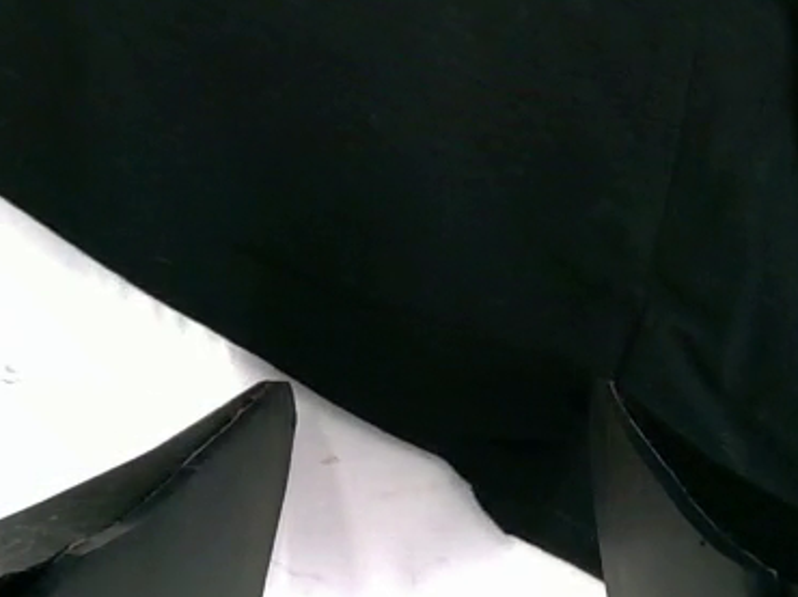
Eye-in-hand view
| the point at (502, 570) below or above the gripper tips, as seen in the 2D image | below |
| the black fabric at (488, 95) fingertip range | 5.4 cm |
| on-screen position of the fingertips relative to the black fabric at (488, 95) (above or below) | below |
